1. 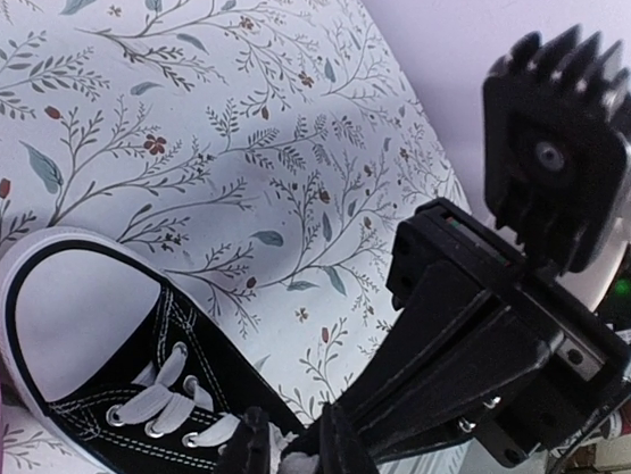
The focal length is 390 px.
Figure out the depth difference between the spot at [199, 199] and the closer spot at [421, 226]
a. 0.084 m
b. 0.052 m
a.

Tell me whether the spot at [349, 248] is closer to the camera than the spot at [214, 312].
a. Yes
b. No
b.

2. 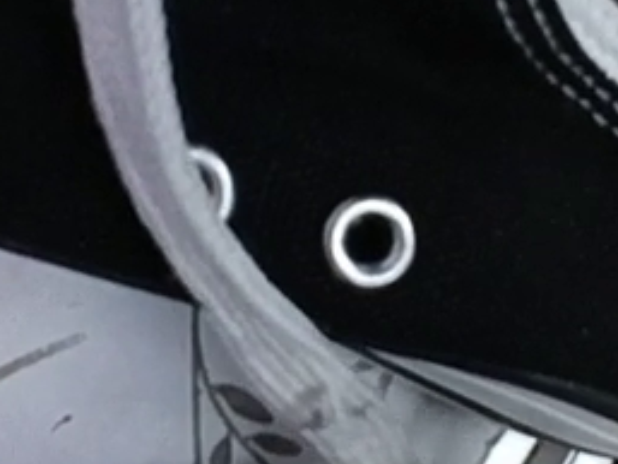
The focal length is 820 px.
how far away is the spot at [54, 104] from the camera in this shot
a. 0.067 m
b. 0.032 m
a.

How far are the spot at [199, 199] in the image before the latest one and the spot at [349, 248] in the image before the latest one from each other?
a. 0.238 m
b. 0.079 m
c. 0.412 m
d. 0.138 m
d.

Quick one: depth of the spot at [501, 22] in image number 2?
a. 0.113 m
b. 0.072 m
b.

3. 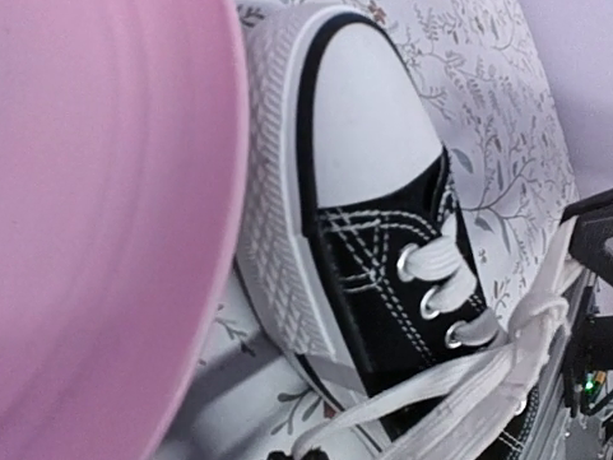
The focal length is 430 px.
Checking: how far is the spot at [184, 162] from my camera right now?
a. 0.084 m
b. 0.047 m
a.

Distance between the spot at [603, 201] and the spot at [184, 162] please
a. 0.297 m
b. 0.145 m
b.

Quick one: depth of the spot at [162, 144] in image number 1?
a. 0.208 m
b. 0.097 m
a.

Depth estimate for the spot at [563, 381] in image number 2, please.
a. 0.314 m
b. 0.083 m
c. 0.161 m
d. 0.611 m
b.

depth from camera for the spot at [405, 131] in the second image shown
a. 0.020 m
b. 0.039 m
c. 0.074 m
c.

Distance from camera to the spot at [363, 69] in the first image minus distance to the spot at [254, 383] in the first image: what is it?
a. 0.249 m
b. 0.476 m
a.

